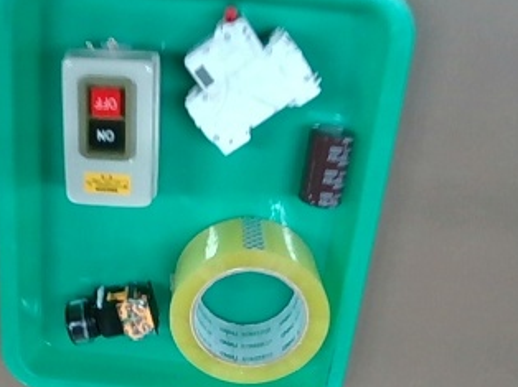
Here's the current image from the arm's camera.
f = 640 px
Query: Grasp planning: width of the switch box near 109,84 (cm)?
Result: ~5.8 cm
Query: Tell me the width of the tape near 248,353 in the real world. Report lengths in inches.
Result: ~4.2 in
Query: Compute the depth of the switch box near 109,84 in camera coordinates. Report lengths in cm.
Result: ~38.6 cm
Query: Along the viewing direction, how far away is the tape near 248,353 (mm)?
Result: ~469 mm
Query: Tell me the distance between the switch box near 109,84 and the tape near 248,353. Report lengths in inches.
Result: ~8.8 in
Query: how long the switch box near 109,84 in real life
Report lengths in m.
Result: ~0.098 m
